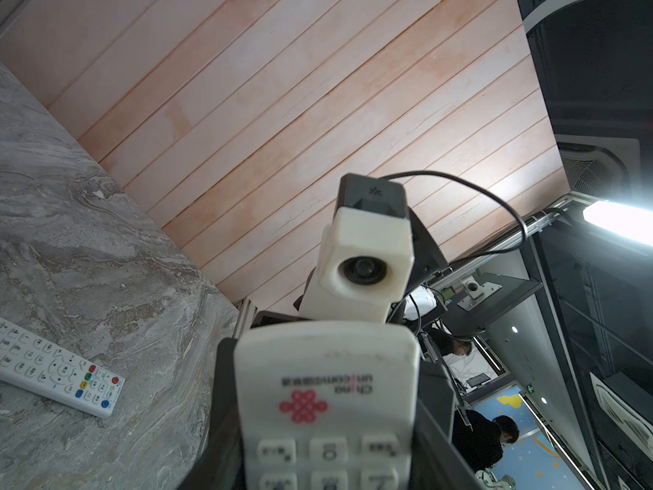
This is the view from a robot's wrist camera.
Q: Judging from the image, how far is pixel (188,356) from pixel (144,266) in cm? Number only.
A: 18.5
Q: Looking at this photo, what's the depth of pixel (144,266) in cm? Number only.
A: 53.8
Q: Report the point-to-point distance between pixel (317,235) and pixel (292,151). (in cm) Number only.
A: 22.0
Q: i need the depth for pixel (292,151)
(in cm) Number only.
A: 69.1
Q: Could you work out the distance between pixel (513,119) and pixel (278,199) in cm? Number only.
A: 63.1
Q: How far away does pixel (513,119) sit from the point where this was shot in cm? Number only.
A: 70.8
